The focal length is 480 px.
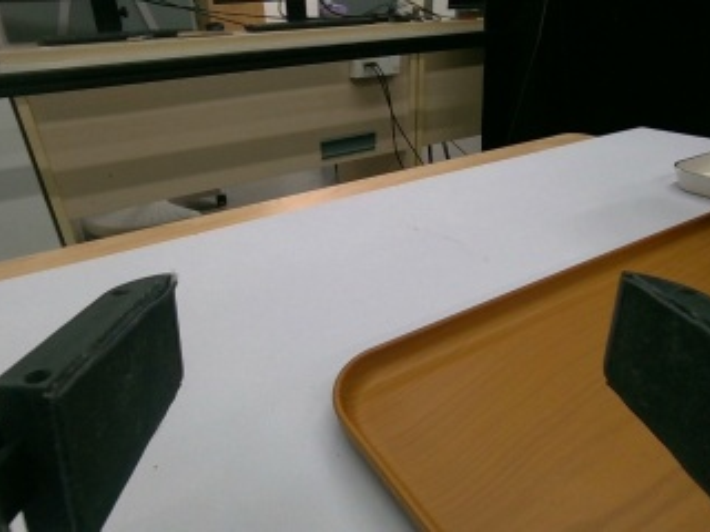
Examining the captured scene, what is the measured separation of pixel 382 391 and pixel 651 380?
0.139m

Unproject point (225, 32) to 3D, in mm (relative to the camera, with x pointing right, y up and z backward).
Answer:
(-378, 681, -1374)

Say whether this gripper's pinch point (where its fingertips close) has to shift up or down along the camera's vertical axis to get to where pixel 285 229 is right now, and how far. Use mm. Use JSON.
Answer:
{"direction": "up", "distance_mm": 36}

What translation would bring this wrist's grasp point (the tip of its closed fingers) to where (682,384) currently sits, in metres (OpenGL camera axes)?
(0.047, -0.013, 0.033)

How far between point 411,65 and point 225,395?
60.19 inches

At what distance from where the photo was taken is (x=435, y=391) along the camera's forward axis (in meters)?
0.214

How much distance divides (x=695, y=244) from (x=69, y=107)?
1287 millimetres

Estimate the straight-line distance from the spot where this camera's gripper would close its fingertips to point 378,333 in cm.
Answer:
14.8

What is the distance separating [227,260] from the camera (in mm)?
344

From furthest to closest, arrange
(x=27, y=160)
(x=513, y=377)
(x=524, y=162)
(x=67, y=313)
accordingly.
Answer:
(x=27, y=160)
(x=524, y=162)
(x=67, y=313)
(x=513, y=377)

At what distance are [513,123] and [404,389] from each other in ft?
4.495

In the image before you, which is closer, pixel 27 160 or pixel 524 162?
pixel 524 162

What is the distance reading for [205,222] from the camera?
1.488 ft

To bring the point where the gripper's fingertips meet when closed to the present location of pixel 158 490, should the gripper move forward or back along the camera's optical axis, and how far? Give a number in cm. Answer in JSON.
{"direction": "forward", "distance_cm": 6.1}

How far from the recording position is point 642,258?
31.1 cm

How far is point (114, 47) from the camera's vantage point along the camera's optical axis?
113.7cm

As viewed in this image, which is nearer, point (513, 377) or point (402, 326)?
point (513, 377)

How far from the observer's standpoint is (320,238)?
37.2 centimetres

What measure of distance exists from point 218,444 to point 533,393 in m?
0.135

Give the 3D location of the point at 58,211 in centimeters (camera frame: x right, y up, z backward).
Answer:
(-77.1, 14.2, -121.4)

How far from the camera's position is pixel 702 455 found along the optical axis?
7.7cm

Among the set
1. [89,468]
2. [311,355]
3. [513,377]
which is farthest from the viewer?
[311,355]

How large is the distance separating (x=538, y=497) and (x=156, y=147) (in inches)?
52.37

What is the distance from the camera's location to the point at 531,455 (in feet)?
0.593

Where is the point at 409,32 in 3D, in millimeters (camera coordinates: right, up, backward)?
(145, 628, -1287)

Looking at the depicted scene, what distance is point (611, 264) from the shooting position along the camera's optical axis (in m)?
0.300

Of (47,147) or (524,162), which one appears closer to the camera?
(524,162)
